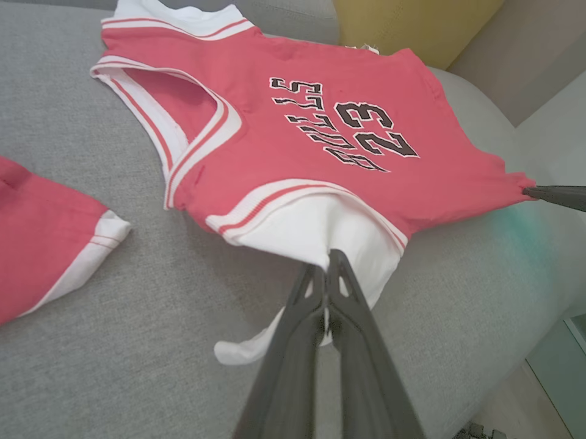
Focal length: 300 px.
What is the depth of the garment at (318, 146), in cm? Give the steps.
Real size ≈ 36.5 cm
Edges: (105, 52), (474, 215)
Size in pixels = √((474 − 105)² + (215 − 52)²) = 403 px
Depth = focal length × real size / size in pixels = 300 × 36.5 / 403 = 27.2 cm
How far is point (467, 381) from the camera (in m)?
0.272
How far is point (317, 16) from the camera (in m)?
0.565
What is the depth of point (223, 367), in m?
0.175
